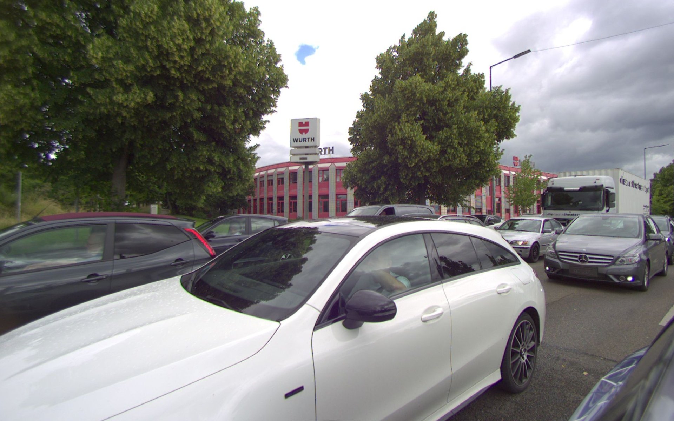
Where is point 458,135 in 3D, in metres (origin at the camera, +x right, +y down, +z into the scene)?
(5.88, -3.20, 16.30)

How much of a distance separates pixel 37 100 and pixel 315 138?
18789 millimetres

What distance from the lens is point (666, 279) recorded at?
7.88m

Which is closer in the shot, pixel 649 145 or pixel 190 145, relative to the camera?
pixel 190 145

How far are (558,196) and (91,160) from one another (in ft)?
65.1

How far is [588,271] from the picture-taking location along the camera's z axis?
7.12 m

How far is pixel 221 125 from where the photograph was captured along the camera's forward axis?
10566mm

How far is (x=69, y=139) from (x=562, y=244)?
13.2m

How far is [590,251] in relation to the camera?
23.2ft

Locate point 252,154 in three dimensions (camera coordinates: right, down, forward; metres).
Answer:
(-2.76, -1.71, 11.97)

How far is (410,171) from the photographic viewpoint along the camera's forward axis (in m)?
16.5

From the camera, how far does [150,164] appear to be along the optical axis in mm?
11649

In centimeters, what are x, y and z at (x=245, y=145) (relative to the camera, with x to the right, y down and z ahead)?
(-337, -228, 1345)

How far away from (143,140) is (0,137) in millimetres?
4015

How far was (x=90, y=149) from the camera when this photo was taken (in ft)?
36.5

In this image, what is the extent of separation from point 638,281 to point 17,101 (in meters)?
13.8

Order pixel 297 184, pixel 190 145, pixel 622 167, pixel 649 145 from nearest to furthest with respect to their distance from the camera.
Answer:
pixel 190 145
pixel 622 167
pixel 297 184
pixel 649 145

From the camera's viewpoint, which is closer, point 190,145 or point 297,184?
point 190,145

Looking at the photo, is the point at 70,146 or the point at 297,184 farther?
the point at 297,184

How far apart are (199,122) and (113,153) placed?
125 inches

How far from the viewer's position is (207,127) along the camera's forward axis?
12131mm

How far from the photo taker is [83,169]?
11.1m

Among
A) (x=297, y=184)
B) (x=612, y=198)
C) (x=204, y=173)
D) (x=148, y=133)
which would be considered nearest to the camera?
(x=148, y=133)
